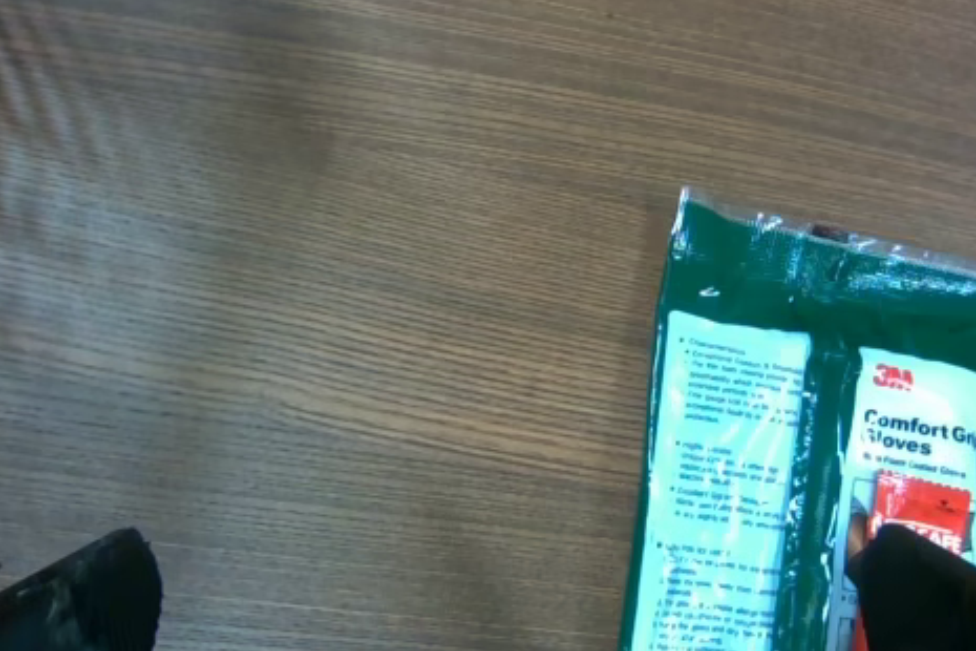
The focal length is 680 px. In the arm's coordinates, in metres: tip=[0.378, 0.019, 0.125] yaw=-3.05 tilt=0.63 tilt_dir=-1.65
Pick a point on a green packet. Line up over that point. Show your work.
Green packet: at (821, 355)
Going straight down, the gripper lands at: (458, 492)
Error right in the picture ~ 0.126 m
Error up in the picture ~ 0.049 m
Picture right, in the arm's axes = (cos(yaw), sin(yaw)) = (cos(-3.05), sin(-3.05)) = (-0.996, -0.091)
Picture up, in the arm's axes = (-sin(yaw), cos(yaw)) = (0.091, -0.996)
Move = error right * picture right + error up * picture up = 0.126 * (-0.996, -0.091) + 0.049 * (0.091, -0.996) = (-0.121, -0.060) m
Target = tip + move = (0.378, 0.019) + (-0.121, -0.060) = (0.257, -0.041) m
Length of the move = sqrt((-0.121)**2 + (-0.060)**2) = 0.135 m
Lined up before the move (within 0.02 m)? 0.135 >= 0.02, so no
